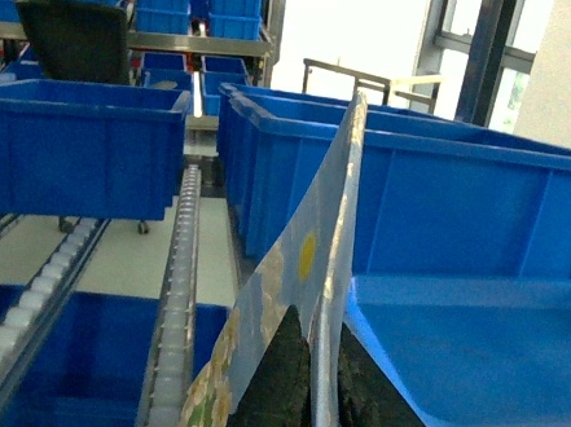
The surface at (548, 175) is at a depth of 55.4 centimeters.
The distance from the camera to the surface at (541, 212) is 57.3 centimeters.
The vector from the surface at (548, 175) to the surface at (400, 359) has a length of 25.6 centimeters.
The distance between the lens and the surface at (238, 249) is 64.3 centimeters.
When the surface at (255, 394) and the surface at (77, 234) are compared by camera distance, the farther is the surface at (77, 234).
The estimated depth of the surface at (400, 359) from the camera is 47.8 centimeters.
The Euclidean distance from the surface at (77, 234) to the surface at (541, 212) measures 59.7 centimeters.
